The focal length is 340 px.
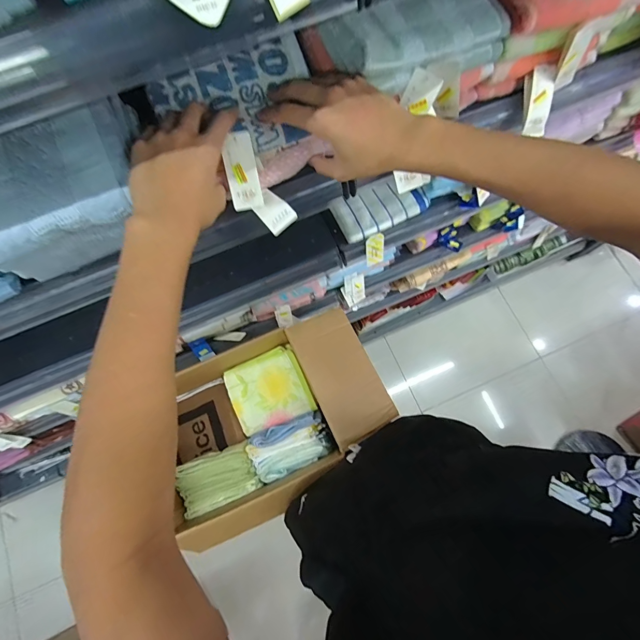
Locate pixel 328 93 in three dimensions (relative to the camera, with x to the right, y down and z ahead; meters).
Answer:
(0.008, -0.229, 0.348)

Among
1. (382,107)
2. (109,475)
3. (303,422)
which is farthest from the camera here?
(303,422)

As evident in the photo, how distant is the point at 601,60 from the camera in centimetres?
50.7

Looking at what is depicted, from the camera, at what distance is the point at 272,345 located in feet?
2.76

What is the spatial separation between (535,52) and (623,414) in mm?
1581

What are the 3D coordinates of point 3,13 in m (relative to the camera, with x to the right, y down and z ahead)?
(-0.186, -0.180, 0.202)

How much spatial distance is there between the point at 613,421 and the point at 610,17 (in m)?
1.54

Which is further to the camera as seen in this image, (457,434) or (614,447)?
(614,447)

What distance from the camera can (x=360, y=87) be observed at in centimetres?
35.3

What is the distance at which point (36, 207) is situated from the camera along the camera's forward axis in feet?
1.07

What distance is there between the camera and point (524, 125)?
1.589 feet

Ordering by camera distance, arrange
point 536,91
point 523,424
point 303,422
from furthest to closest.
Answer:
1. point 523,424
2. point 303,422
3. point 536,91

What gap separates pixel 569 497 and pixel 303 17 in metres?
0.55

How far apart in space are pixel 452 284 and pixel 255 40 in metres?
1.22

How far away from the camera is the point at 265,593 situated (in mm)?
1492

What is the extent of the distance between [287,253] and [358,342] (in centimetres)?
26.3

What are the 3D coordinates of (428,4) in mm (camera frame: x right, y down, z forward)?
(121, -353, 385)

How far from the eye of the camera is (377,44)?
35.6cm

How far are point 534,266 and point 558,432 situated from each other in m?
0.75

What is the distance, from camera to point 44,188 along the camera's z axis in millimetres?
335

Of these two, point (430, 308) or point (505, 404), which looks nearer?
point (430, 308)

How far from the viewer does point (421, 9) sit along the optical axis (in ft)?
1.25

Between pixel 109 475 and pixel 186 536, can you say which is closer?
pixel 109 475
